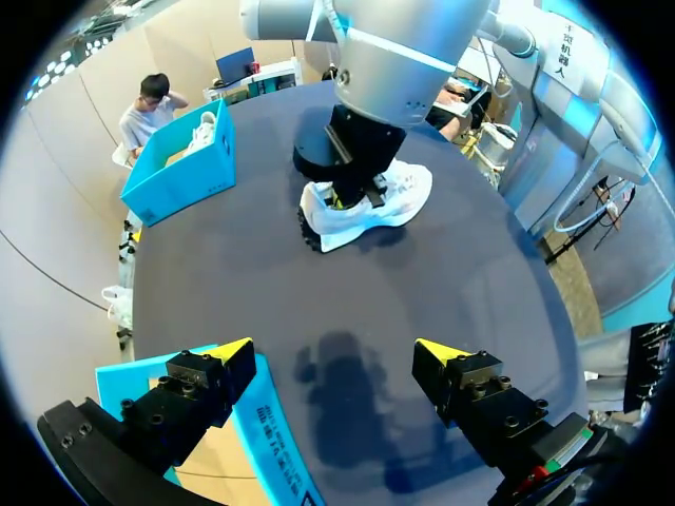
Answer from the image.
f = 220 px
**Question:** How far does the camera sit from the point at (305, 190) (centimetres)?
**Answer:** 33.2 centimetres

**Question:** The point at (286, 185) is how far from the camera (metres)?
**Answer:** 0.492 metres

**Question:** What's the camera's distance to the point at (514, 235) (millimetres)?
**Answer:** 404 millimetres

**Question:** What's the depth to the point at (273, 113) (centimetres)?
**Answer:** 68.8 centimetres

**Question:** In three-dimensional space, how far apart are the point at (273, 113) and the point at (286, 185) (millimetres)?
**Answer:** 439 millimetres

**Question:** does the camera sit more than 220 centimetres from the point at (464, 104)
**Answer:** Nope

